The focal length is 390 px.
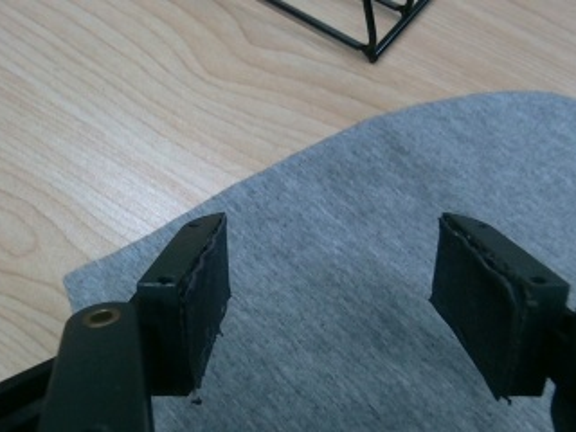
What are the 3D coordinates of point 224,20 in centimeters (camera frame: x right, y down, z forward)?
(-2.9, -8.8, 17.7)

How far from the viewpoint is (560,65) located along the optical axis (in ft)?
0.568

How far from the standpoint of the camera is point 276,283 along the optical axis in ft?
0.404

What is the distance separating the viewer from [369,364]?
11.4 cm

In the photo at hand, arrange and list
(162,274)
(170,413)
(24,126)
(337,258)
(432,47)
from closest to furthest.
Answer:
(162,274), (170,413), (337,258), (24,126), (432,47)

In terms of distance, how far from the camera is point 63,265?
0.127 m

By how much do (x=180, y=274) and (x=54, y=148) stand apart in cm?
10.8

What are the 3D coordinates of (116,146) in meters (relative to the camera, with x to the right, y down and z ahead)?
(-0.064, -0.026, 0.147)

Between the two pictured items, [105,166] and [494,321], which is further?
[105,166]

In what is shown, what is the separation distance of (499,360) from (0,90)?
19.0 cm

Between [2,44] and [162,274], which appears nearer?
[162,274]

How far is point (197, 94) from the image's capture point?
15.9 centimetres

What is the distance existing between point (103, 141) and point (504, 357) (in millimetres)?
144

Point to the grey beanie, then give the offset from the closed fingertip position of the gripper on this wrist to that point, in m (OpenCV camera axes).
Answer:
(459, 180), offset (0.050, -0.019, 0.028)

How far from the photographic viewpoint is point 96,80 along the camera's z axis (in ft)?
0.526

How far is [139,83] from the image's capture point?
0.160 meters

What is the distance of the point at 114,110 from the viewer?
0.505 ft

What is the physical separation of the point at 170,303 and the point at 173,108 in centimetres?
10.9
